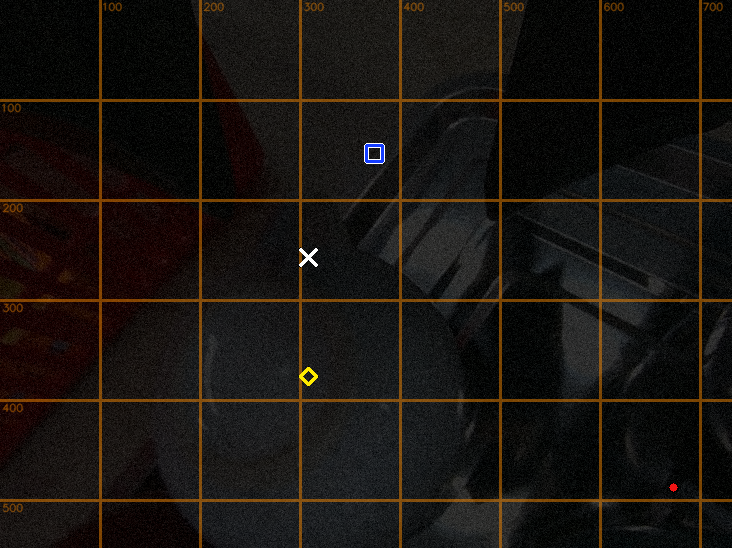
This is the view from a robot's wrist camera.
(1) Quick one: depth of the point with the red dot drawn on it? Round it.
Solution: approx. 15 cm
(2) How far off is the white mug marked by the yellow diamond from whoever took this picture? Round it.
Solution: approx. 11 cm
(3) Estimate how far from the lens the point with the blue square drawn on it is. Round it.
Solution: approx. 24 cm
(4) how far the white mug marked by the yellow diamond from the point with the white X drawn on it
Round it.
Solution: approx. 4 cm
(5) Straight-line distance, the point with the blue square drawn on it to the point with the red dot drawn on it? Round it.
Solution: approx. 19 cm
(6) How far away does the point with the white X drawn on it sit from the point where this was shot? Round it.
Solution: approx. 13 cm
